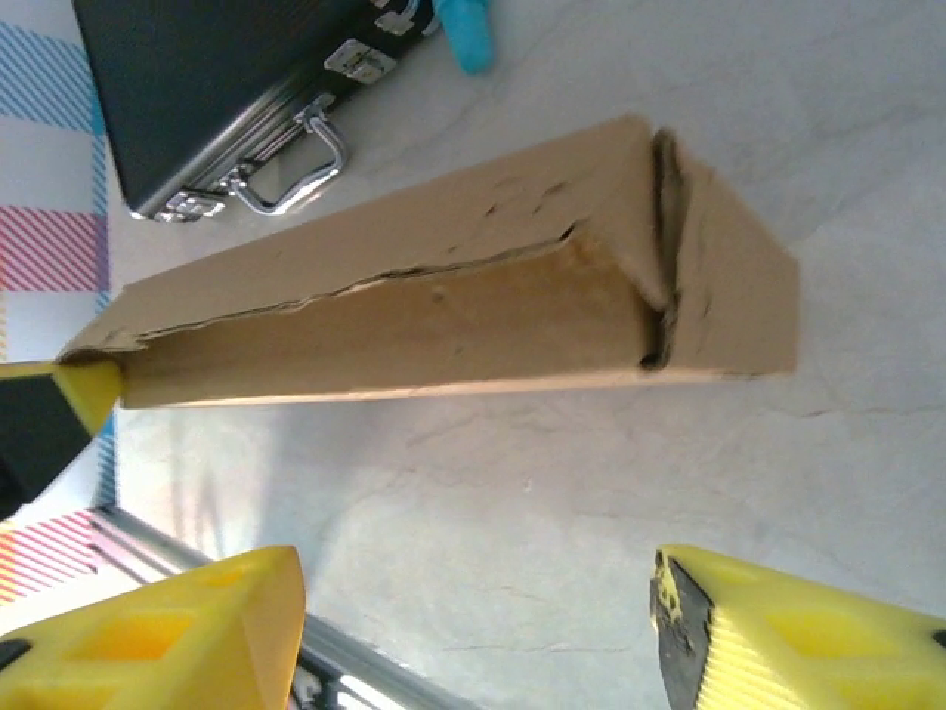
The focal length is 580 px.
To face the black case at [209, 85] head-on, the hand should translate 17.4 centimetres to the left and 6.6 centimetres up.
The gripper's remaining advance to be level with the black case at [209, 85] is 35.5 centimetres.
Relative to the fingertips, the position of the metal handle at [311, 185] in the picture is higher.
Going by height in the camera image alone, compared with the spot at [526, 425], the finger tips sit lower.
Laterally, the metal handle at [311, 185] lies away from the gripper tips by 11.6 centimetres to the left.
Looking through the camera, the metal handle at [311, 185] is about 42.0 centimetres away.
